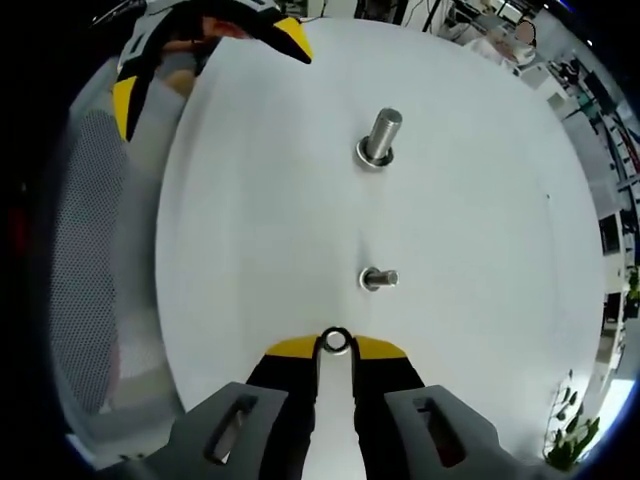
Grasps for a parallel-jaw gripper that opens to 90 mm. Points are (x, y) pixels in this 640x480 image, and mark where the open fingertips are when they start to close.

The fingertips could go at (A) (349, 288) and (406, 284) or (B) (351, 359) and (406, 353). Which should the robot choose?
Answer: A

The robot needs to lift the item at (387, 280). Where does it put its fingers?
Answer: [[354, 276], [400, 279]]

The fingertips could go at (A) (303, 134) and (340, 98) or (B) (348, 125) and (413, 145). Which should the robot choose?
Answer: B

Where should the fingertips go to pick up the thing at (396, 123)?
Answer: [[357, 130], [402, 151]]

